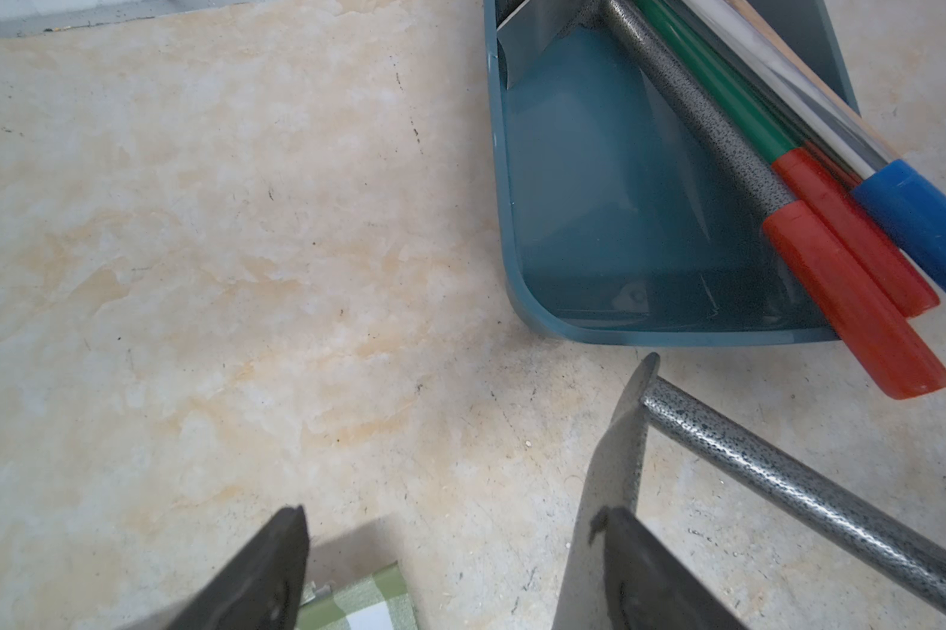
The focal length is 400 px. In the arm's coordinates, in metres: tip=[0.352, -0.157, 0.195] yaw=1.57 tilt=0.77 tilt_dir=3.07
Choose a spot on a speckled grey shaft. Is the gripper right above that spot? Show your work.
Speckled grey shaft: pixel (700, 112)
Spot straight below the gripper: (423, 460)
Error right in the picture ≈ 0.177 m
Error up in the picture ≈ 0.202 m
Picture right, in the arm's axes = (cos(yaw), sin(yaw)) = (cos(1.57), sin(1.57)) = (0.001, 1.000)
Picture up, in the arm's axes = (-sin(yaw), cos(yaw)) = (-1.000, 0.001)
Move = error right × picture right + error up × picture up = 0.177 × (0.001, 1.000) + 0.202 × (-1.000, 0.001) = (-0.202, 0.177) m
New position = tip + move = (0.352, -0.157) + (-0.202, 0.177) = (0.150, 0.020) m
Distance to move = √((-0.202)² + 0.177²) = 0.269 m
Lined up (within 0.02 m)? 0.269 ≥ 0.02, so no
